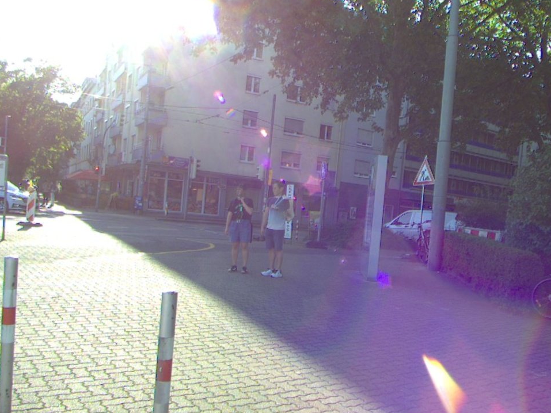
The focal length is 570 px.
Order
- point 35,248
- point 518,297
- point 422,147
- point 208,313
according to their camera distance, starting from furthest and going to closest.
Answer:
1. point 422,147
2. point 35,248
3. point 518,297
4. point 208,313

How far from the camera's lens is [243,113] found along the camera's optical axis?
153ft

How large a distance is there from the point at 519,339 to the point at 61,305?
5561 mm

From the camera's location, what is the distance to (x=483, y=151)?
6159cm

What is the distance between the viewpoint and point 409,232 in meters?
25.2

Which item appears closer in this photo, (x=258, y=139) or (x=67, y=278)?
(x=67, y=278)

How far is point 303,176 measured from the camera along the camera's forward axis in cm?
4913

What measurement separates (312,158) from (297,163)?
1439 mm

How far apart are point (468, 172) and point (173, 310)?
58.0m

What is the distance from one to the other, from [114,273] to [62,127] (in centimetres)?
3496

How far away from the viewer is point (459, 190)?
205ft

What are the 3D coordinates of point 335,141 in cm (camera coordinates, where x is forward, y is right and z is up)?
(5037, 541, 548)

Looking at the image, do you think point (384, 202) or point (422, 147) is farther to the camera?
point (422, 147)

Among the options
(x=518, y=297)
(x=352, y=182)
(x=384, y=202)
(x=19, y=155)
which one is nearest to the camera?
(x=518, y=297)

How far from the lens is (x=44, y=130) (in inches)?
1642

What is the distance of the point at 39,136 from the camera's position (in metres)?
41.4

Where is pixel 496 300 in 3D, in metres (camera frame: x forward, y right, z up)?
(9.06, 3.65, -1.50)

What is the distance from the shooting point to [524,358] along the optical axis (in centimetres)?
585

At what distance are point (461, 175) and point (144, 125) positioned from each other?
33.6 meters

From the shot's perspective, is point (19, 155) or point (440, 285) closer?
point (440, 285)

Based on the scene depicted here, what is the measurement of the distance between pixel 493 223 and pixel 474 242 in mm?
3323

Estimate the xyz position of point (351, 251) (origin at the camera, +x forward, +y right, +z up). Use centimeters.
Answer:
(2000, 272, -156)

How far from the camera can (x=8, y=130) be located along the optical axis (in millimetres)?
41551
